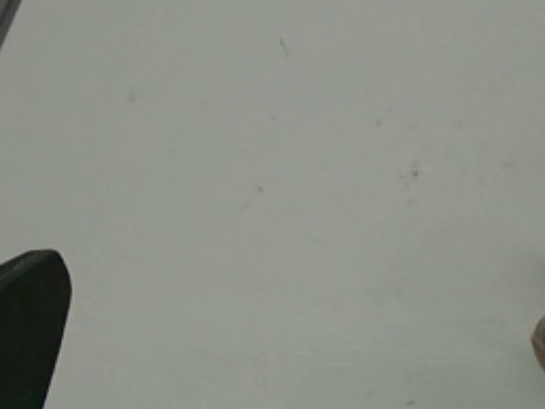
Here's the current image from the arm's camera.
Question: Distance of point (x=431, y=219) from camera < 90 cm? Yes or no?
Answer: Yes.

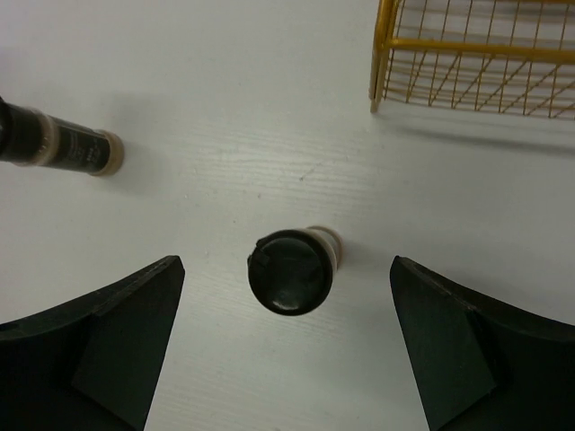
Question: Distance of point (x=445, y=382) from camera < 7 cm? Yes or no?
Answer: No.

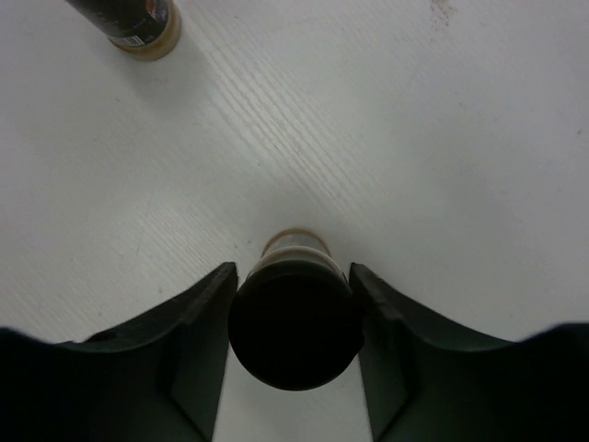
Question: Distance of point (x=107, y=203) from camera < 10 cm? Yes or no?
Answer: No.

